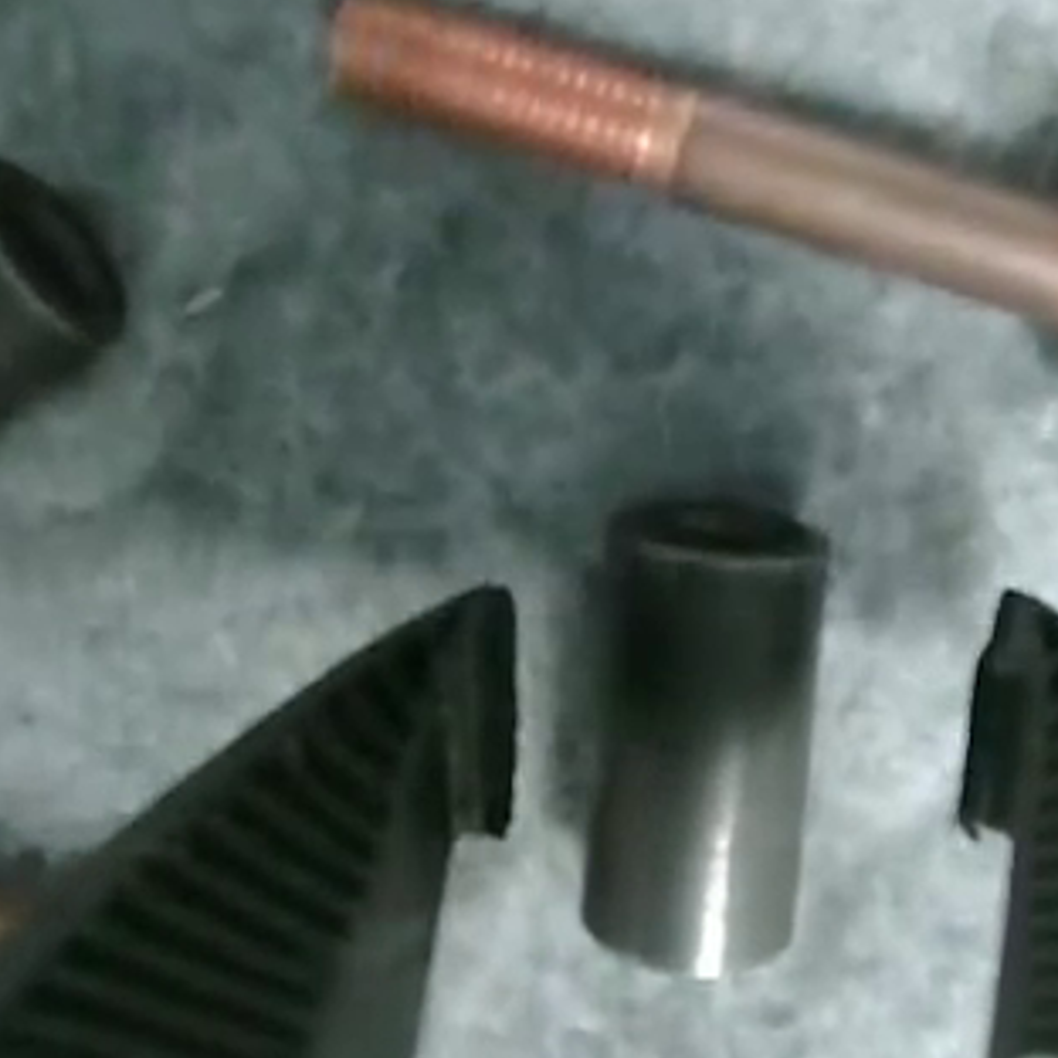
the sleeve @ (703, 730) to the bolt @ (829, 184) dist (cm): 4
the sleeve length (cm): 4
